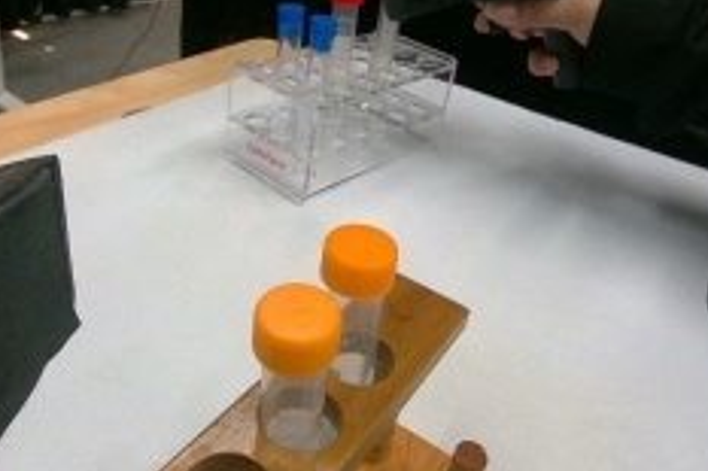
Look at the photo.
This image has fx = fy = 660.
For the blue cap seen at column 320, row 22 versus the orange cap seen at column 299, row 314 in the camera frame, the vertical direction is up.
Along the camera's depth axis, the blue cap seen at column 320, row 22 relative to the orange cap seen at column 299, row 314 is farther.
